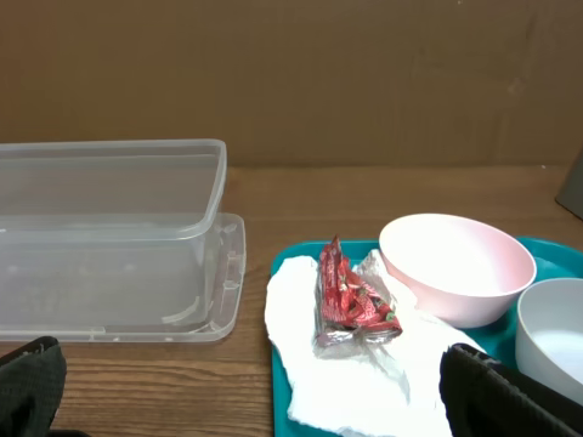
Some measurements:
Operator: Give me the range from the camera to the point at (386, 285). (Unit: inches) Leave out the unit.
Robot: 12.4
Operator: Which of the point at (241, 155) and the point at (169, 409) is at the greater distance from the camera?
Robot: point at (241, 155)
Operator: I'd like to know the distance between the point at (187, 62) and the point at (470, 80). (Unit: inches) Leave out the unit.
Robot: 15.5
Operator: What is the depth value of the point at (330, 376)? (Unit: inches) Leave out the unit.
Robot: 10.6
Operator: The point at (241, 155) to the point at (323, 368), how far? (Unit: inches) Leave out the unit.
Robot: 16.0
